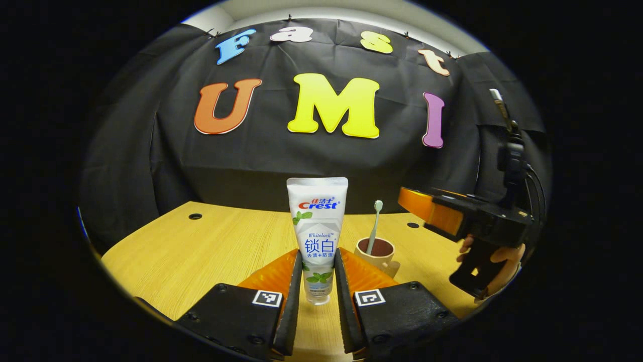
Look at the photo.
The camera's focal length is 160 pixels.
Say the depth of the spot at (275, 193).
58.6 cm.

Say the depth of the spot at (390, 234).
46.1 cm.

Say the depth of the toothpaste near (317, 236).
11.6 cm.

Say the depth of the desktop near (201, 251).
27.3 cm.

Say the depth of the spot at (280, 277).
9.0 cm.

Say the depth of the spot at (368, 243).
26.1 cm.

